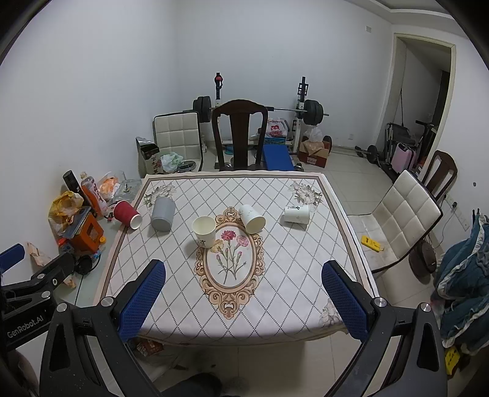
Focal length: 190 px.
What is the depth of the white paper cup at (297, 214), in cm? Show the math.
True size ≈ 8.7 cm
Edge pixels: (284, 214), (309, 214)
Size in the image = 309 - 284 = 25 px
Depth = focal length · true size / size in the image = 190 · 8.7 / 25 = 66.1 cm
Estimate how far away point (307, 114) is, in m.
1.923
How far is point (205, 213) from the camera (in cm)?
69.9
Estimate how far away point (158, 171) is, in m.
1.280
